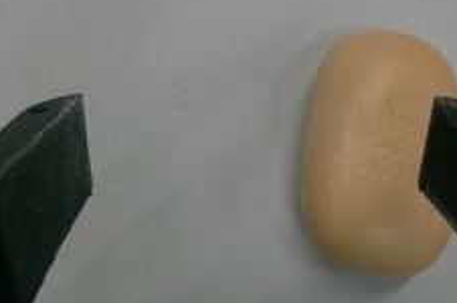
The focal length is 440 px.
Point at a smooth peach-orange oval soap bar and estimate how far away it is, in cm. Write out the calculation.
Position in the image: (379, 229)
Endpoints: (371, 272), (385, 34)
Size in the image = √((385 - 371)² + (272 - 34)²) = 238 px
Real size ≈ 8.7 cm
Distance from the camera = focal length × real size / size in the image = 440 × 8.7 / 238 = 16.1 cm
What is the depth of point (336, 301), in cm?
16.5
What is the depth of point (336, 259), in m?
0.154
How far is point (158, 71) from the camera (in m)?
0.180
